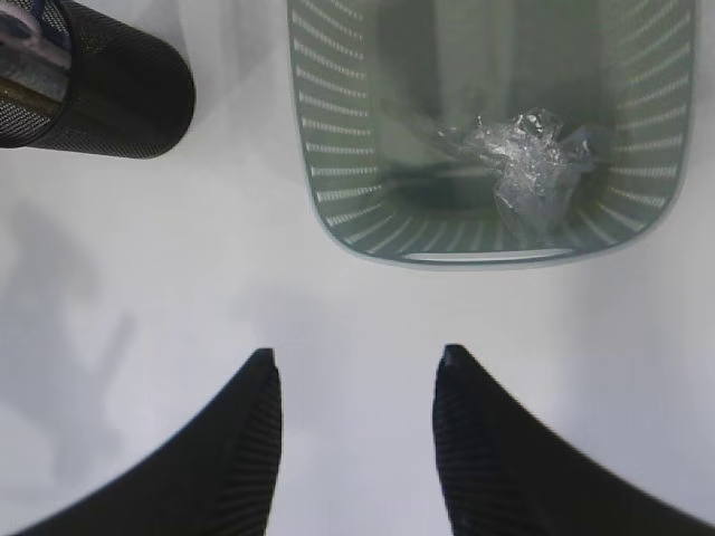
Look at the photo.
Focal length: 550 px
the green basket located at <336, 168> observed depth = 270 millimeters
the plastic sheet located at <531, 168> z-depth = 252 millimeters
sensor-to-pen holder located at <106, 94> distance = 283 millimeters
